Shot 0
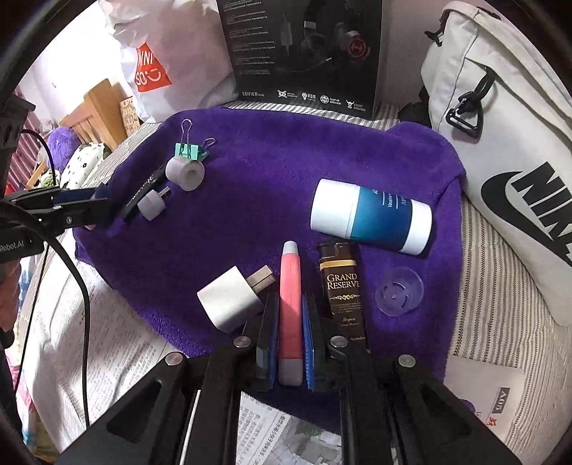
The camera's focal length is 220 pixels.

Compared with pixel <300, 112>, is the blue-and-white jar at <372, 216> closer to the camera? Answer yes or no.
Yes
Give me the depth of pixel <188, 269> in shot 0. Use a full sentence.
The z-distance from the camera to pixel <188, 269> in shot 0 is 15.1 centimeters.
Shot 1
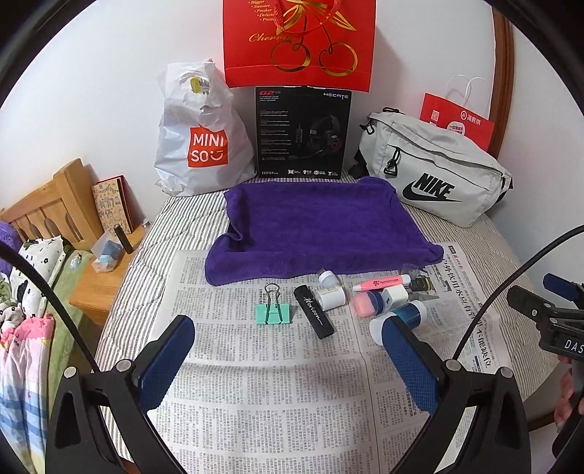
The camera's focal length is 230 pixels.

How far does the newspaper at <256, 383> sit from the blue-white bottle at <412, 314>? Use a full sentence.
distance from the blue-white bottle at <412, 314> to the newspaper at <256, 383> is roughly 20.4 centimeters
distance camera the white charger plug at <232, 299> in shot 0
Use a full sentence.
The white charger plug at <232, 299> in shot 0 lies at roughly 11.0 centimeters from the camera.
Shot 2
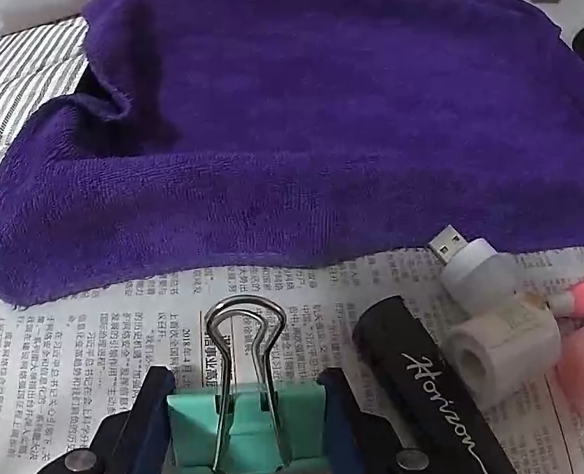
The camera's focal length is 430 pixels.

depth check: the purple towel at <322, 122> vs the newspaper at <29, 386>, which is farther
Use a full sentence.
Of the purple towel at <322, 122> and the newspaper at <29, 386>, the one sitting further away is the purple towel.
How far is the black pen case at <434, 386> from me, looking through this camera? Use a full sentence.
The photo places the black pen case at <434, 386> at a depth of 11.7 centimeters.
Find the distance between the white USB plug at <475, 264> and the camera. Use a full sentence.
In camera coordinates, the white USB plug at <475, 264> has a depth of 13.8 centimeters.
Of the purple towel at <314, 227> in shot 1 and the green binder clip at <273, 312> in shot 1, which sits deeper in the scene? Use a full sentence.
From the camera's viewpoint, the farther of the purple towel at <314, 227> in shot 1 and the green binder clip at <273, 312> in shot 1 is the purple towel.
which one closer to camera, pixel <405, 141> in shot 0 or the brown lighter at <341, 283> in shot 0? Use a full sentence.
Of pixel <405, 141> in shot 0 and the brown lighter at <341, 283> in shot 0, the shallower in depth is the brown lighter at <341, 283> in shot 0.
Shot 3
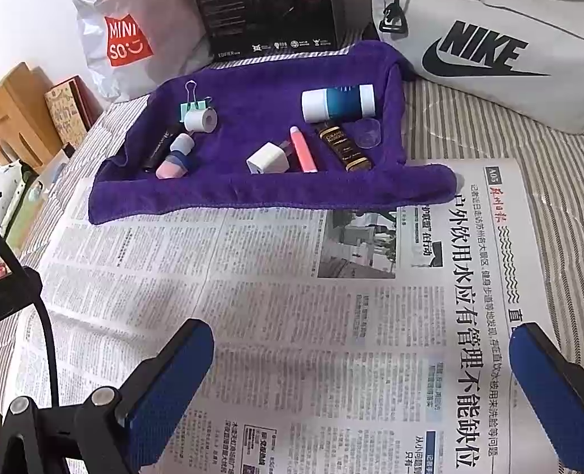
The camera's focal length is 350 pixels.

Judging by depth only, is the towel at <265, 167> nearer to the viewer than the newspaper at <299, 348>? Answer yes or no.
No
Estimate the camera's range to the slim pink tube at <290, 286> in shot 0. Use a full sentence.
The depth of the slim pink tube at <290, 286> in shot 0 is 11.9 centimeters.
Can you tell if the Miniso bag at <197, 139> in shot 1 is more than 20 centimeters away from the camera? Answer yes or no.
Yes
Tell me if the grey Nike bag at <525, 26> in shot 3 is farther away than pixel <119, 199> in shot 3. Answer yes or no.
No
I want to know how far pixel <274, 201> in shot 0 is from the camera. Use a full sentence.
Pixel <274, 201> in shot 0 lies at roughly 17.4 centimeters from the camera.
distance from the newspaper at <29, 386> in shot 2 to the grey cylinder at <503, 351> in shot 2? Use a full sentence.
The actual distance between the newspaper at <29, 386> in shot 2 and the grey cylinder at <503, 351> in shot 2 is close to 14.6 centimeters.
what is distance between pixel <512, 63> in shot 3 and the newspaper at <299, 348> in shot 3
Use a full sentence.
The segment joining pixel <512, 63> in shot 3 and the newspaper at <299, 348> in shot 3 has a length of 33.5 centimeters.
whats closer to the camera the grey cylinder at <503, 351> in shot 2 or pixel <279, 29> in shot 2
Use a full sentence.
Comparing the grey cylinder at <503, 351> in shot 2 with pixel <279, 29> in shot 2, the nearer to the camera is the grey cylinder at <503, 351> in shot 2.
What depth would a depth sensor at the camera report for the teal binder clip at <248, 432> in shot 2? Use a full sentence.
The teal binder clip at <248, 432> in shot 2 appears at a camera distance of 10.1 centimeters.
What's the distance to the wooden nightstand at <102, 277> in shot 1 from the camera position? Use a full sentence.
From the lens, the wooden nightstand at <102, 277> in shot 1 is about 52.1 centimeters away.
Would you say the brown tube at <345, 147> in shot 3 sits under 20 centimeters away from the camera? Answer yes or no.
No
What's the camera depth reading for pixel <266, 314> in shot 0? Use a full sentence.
Measured from the camera, pixel <266, 314> in shot 0 is 9.6 centimeters away.
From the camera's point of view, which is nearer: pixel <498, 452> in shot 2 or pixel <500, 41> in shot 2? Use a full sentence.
Checking pixel <498, 452> in shot 2 against pixel <500, 41> in shot 2, the one with less depth is pixel <498, 452> in shot 2.
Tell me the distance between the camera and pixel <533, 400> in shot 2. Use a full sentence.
The scene depth at pixel <533, 400> in shot 2 is 12.8 centimeters.
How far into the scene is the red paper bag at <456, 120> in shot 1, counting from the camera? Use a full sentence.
As far as I can tell, the red paper bag at <456, 120> in shot 1 is 38.6 centimeters from the camera.
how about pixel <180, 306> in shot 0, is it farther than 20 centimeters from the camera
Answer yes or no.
No
